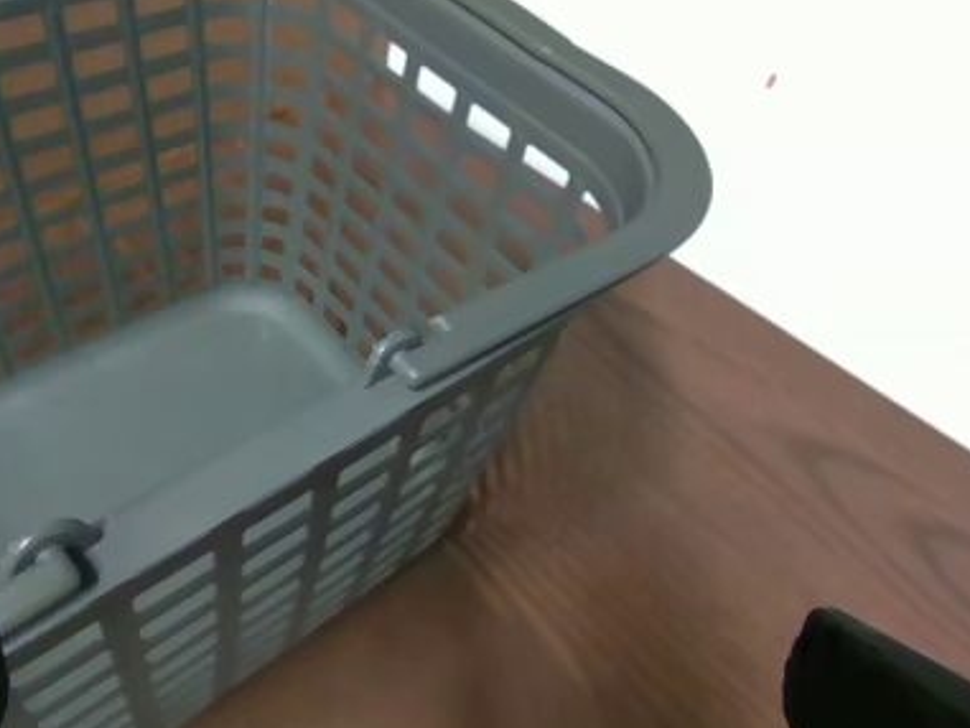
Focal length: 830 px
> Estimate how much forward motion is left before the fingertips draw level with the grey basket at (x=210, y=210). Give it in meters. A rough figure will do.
0.42
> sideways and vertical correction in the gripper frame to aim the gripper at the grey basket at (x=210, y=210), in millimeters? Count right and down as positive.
[-111, 66]
